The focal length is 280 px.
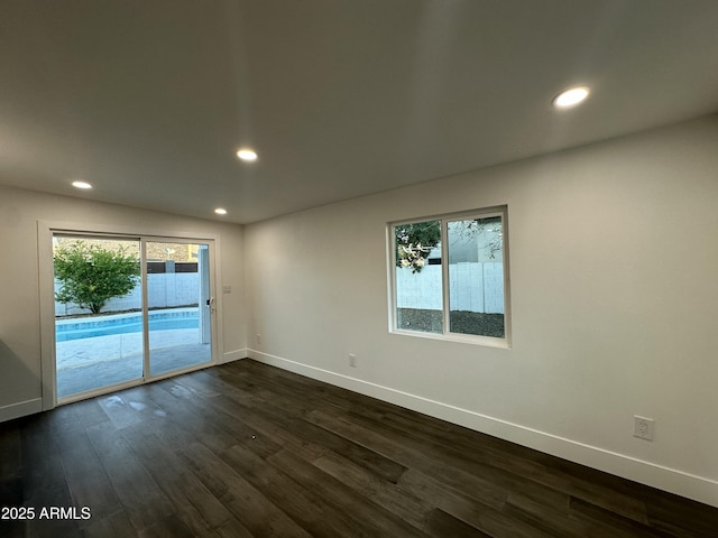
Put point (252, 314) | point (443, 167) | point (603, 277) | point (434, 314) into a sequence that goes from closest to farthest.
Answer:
1. point (603, 277)
2. point (443, 167)
3. point (434, 314)
4. point (252, 314)

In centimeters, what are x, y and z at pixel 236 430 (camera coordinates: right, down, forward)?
(-115, 151, 266)

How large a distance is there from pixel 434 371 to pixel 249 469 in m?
1.80

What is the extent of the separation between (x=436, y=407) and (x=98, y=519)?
8.53ft

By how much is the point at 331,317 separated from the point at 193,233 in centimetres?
257

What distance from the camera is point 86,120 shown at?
1.69m

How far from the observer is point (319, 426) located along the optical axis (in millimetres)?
2713

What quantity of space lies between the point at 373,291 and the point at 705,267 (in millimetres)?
2522

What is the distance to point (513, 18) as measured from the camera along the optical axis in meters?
1.05

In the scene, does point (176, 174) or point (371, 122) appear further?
point (176, 174)

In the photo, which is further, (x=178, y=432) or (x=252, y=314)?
(x=252, y=314)

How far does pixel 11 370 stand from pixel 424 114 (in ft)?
15.2

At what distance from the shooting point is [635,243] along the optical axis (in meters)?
1.94

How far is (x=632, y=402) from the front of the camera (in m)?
1.96

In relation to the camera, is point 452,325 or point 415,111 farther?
point 452,325

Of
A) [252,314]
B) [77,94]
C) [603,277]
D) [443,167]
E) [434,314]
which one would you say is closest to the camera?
[77,94]

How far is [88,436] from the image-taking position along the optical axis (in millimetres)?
2602

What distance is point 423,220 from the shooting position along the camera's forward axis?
118 inches

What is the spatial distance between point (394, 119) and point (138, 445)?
3300mm

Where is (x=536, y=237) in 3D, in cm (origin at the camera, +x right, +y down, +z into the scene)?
(144, -26, 230)

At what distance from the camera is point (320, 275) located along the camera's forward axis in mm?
3844

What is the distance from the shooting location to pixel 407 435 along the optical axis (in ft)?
8.33

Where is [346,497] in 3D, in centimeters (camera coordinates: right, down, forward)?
(-8, 149, 185)
